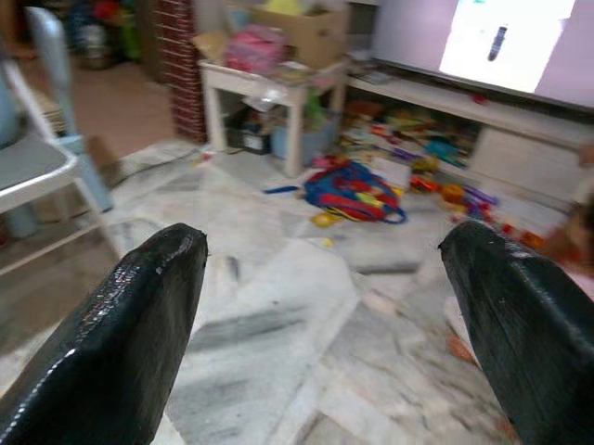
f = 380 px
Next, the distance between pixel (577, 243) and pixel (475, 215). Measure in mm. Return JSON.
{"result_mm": 563}
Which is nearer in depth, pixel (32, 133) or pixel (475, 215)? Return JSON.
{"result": "pixel (32, 133)"}
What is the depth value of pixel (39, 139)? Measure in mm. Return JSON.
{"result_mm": 911}
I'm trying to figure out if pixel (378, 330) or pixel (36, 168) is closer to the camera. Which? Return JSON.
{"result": "pixel (36, 168)"}
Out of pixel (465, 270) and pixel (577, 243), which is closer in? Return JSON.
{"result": "pixel (465, 270)"}
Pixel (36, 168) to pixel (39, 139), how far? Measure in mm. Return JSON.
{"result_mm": 154}
